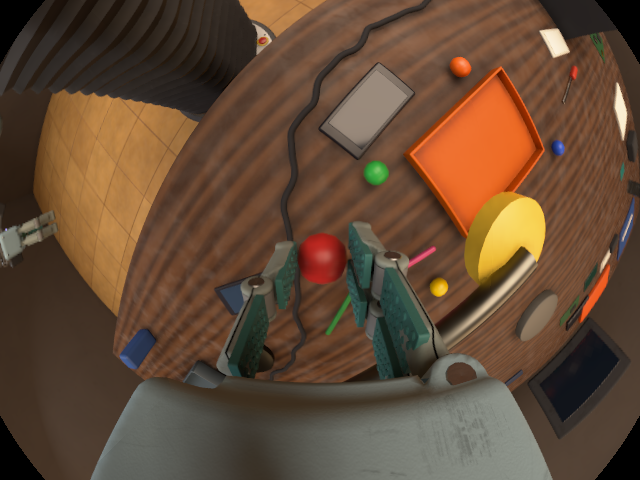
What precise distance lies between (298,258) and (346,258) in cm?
3.1

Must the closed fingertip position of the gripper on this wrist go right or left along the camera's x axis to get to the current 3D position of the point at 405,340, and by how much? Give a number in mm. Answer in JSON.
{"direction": "right", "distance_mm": 23}

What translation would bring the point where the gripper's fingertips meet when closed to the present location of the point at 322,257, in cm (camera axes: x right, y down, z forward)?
(0.0, -0.5, 0.0)

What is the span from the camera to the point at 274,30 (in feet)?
2.393

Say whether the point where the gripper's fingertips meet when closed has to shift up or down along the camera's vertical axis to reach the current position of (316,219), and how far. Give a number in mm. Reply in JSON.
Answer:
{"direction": "up", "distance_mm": 46}

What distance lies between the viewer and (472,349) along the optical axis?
45.3cm

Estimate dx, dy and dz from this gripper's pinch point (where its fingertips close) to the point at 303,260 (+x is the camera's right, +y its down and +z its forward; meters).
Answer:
(-0.012, -0.003, 0.005)

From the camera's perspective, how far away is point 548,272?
367mm

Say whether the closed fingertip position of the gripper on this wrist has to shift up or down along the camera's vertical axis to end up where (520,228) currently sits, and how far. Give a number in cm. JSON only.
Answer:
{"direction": "up", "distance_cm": 2.5}

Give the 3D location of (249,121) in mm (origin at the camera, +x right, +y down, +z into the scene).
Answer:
(-100, -169, 271)

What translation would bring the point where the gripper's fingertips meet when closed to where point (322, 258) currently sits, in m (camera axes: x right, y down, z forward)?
(0.000, -0.005, 0.000)

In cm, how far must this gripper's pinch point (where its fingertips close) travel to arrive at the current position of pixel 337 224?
20.4

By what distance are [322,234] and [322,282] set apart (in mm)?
31

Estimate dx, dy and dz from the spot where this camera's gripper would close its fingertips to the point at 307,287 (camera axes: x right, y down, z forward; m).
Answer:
(-0.023, 0.065, 0.240)

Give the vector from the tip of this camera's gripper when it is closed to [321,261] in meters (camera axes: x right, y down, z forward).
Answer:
(-0.001, -0.003, 0.000)

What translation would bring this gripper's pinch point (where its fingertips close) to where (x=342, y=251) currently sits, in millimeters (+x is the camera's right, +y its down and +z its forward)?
(12, -9, 6)

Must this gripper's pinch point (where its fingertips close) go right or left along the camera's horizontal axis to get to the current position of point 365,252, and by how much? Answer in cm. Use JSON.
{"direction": "right", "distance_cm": 1.9}

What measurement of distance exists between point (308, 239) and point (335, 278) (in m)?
0.030

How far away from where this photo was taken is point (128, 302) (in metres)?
0.408

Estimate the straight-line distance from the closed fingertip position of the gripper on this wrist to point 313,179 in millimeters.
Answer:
202
